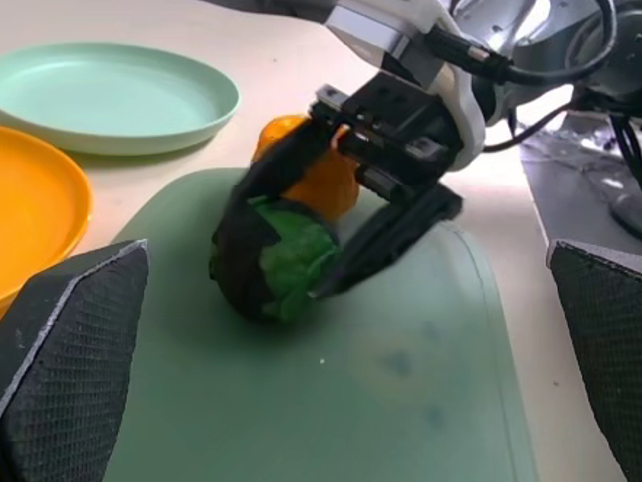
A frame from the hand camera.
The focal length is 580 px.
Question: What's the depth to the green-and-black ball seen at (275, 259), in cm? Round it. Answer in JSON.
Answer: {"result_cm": 24}

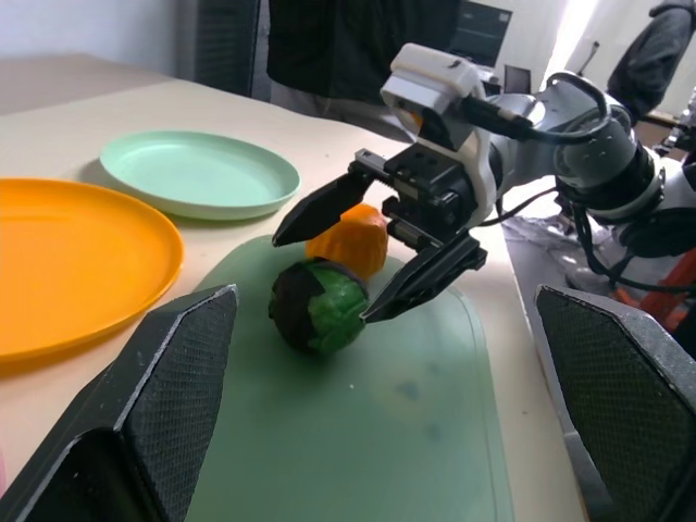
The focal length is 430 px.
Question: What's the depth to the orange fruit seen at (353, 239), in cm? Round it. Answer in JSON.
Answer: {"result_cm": 32}

